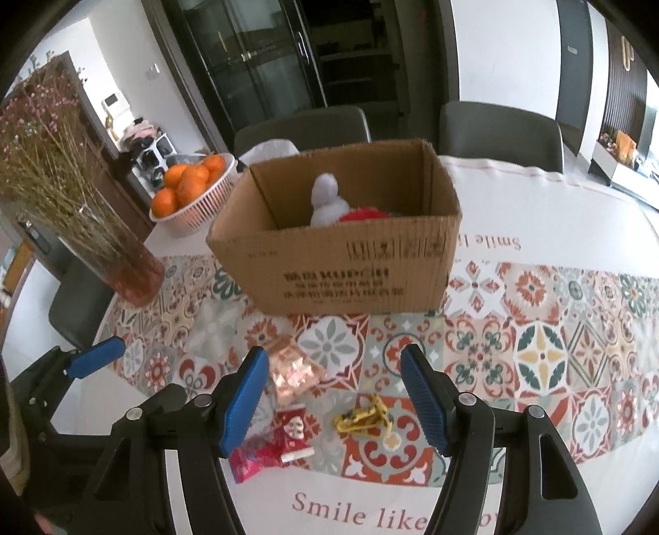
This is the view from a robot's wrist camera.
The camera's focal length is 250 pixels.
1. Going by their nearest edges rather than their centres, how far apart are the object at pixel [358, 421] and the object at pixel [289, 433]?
1.3 inches
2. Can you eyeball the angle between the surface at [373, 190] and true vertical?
4°
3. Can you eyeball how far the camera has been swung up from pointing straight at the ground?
40°
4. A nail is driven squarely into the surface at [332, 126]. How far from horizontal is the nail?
25°
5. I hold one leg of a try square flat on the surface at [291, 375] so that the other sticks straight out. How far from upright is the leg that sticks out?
37°
